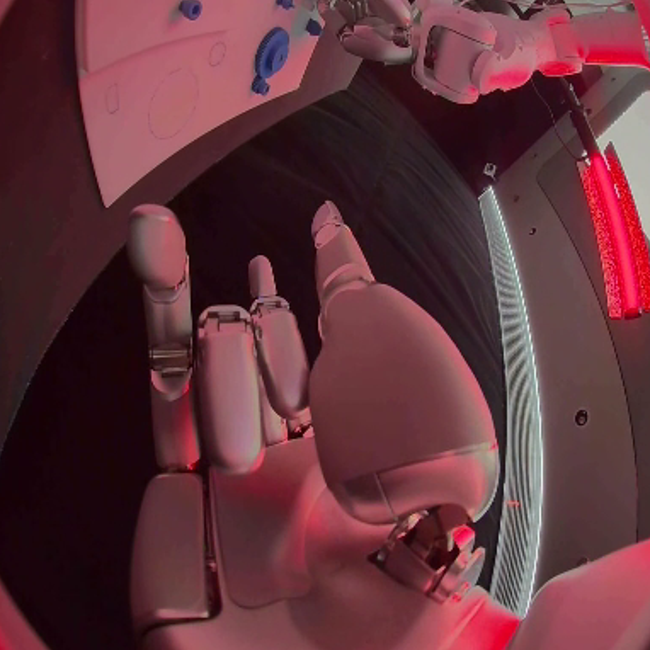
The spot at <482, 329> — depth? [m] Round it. 1.24 m.
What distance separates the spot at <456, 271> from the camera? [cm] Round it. 132 cm.
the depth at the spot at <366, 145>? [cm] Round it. 136 cm.
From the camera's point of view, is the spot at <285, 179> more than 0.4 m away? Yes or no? Yes.
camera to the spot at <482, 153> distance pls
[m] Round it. 2.31 m.
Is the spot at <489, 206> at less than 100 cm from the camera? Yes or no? No.
